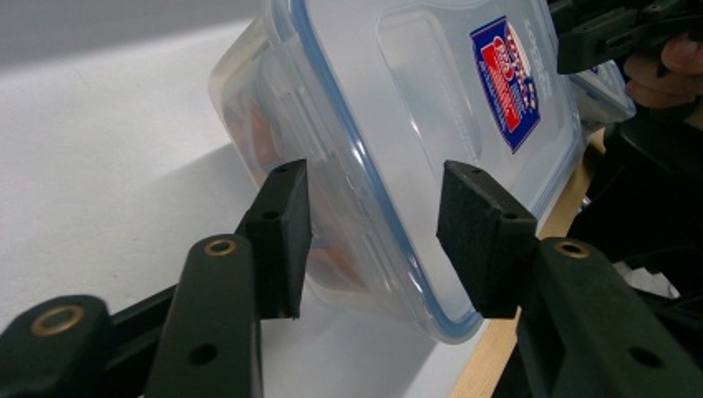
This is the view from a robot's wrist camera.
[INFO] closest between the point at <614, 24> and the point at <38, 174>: the point at <38, 174>
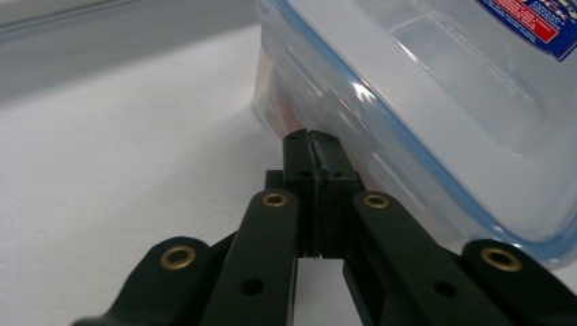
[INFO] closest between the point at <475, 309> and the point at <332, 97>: the point at <475, 309>
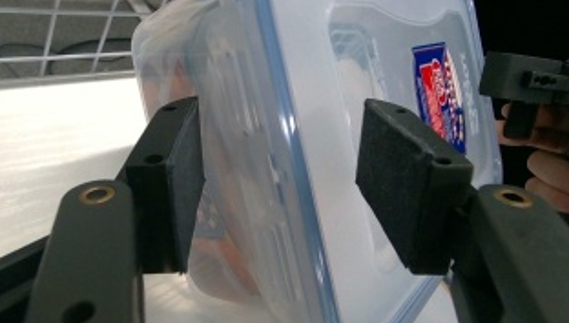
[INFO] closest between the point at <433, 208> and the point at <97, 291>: the point at <97, 291>
